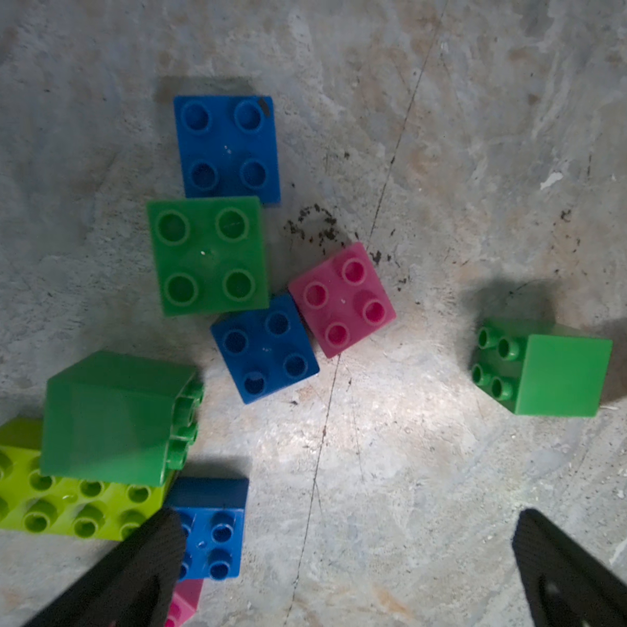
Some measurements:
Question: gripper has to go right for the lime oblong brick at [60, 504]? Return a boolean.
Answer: False

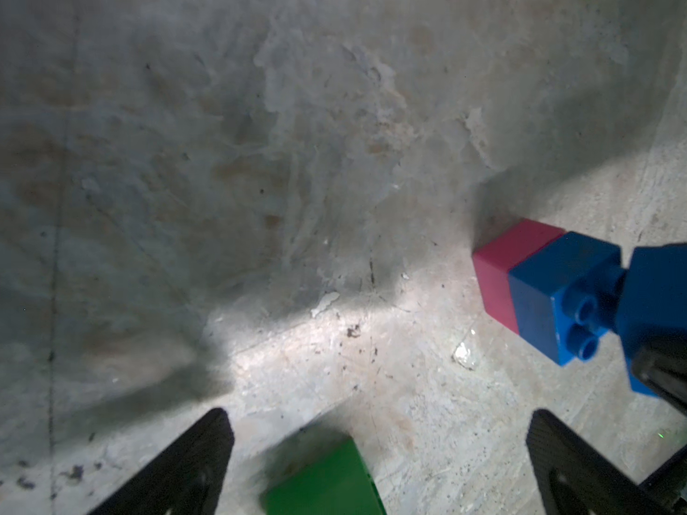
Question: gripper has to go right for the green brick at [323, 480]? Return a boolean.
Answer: False

